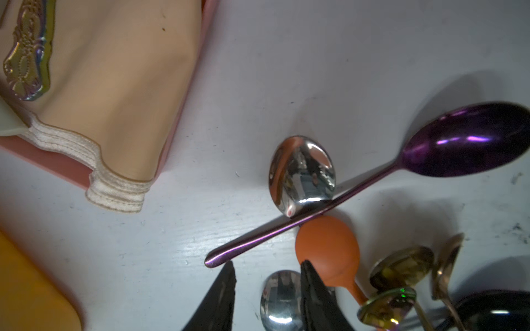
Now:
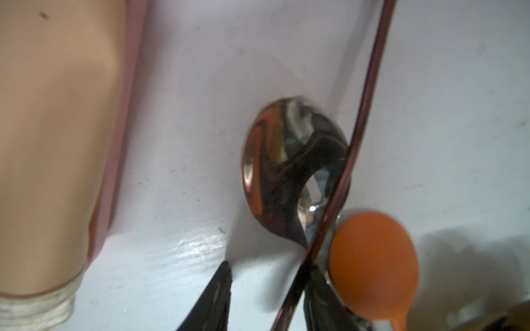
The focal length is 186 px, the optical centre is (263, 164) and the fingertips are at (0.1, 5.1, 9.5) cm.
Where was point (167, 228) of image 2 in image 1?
[201, 170]
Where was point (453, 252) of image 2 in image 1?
[399, 210]
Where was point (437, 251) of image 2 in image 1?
[388, 205]
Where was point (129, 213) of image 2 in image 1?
[177, 156]
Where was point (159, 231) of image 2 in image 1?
[194, 172]
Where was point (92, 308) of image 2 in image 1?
[141, 227]
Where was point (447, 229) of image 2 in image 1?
[395, 189]
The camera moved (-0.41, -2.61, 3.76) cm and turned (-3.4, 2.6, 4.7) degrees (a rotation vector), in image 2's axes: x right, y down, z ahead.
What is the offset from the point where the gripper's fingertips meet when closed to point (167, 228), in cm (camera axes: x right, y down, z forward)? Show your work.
Match in image 1: (201, 170)
Lens distortion: small
Without the rotation = (201, 170) rotated by (3.4, -2.6, -4.7) degrees = (192, 164)
Shift in y = 164 - 228 = -64 px
Pixels from centre = 164 - 164 = 0 px
Depth = (focal length × move down - pixels from centre × move ahead) / shift = (186 × (-2.61) - 0 × 3.76) / (-64) = (-485.46 - 0) / (-64) = -485.46 / (-64) = 7.6 cm
Right of the camera ≈ -3.9 cm
Down from the camera ≈ 2.4 cm
From the fingertips = (right, down, depth) - fingertips = (-3.9, 2.4, 7.6) - (0.1, 5.1, 9.5) = (-4.0, -2.7, -1.9) cm
Would the fingertips close on that exact spot? no
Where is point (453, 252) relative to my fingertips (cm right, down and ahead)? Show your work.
Match in image 1: (399, 210)
Lens distortion: small
Without the rotation = (399, 210) rotated by (3.4, -2.6, -4.7) degrees = (388, 187)
Shift in x = 388 - 453 = -65 px
Pixels from centre = 388 - 263 = 125 px
Depth = (focal length × move right - pixels from centre × move ahead) / shift = (186 × (-0.41) - 125 × 3.76) / (-65) = (-76.26 - 470) / (-65) = -546.26 / (-65) = 8.4 cm
Right of the camera ≈ 8.6 cm
Down from the camera ≈ 3.7 cm
From the fingertips = (right, down, depth) - fingertips = (8.6, 3.7, 8.4) - (0.1, 5.1, 9.5) = (8.5, -1.4, -1.1) cm
Would the fingertips close on that exact spot? no
